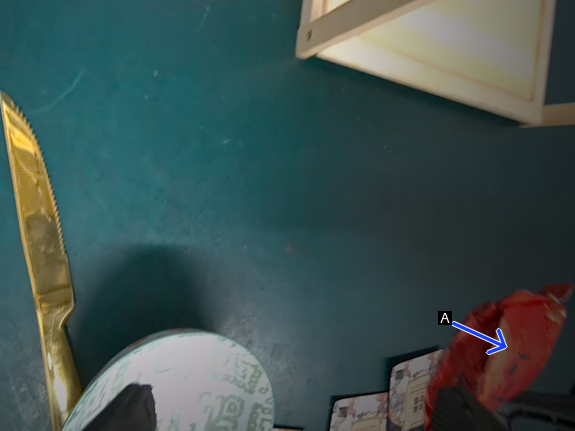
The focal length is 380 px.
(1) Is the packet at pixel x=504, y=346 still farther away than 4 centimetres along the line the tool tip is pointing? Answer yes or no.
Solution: Yes.
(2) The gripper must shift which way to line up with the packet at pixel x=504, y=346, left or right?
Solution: Right.
